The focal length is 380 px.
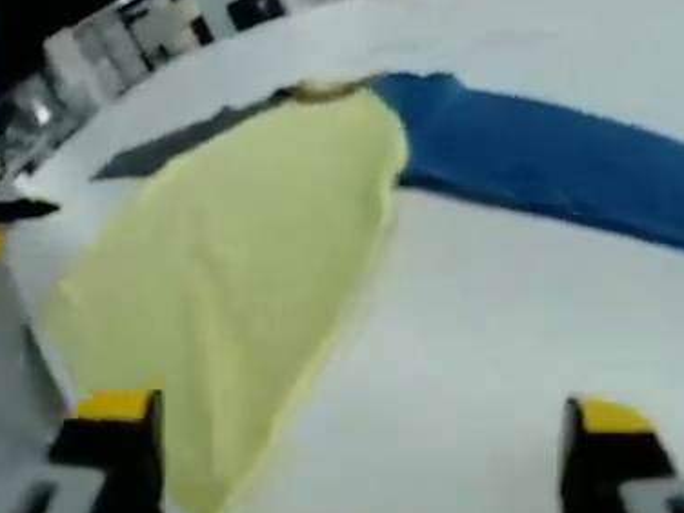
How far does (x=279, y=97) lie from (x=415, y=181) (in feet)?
1.004

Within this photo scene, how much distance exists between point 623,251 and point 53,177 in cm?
124.6

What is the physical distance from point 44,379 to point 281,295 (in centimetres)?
25.8

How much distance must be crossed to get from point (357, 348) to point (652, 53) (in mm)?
420

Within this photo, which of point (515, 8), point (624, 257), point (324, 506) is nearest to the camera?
point (324, 506)

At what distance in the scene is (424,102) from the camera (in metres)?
0.324

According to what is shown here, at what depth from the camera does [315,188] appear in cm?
29.5

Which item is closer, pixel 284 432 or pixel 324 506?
pixel 324 506

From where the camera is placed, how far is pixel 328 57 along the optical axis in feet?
1.801

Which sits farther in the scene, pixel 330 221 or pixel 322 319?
pixel 330 221

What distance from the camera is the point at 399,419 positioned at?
157mm

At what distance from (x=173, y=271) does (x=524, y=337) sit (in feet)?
0.845

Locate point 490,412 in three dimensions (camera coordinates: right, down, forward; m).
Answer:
(0.061, 0.067, 0.143)

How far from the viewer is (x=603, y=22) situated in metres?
0.346

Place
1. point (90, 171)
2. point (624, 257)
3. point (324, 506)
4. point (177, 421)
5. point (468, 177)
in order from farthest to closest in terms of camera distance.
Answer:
point (90, 171), point (468, 177), point (177, 421), point (624, 257), point (324, 506)

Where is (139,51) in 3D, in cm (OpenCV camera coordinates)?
(-323.6, -310.8, 476.0)

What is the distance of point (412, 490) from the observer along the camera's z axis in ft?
0.435

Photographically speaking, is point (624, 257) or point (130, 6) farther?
point (130, 6)

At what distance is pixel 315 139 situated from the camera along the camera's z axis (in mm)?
353

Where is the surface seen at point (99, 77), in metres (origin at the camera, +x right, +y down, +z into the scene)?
(-3.705, -2.577, 4.448)

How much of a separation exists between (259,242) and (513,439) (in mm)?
210

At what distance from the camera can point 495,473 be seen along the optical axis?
4.91 inches

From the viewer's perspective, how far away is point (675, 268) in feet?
0.460
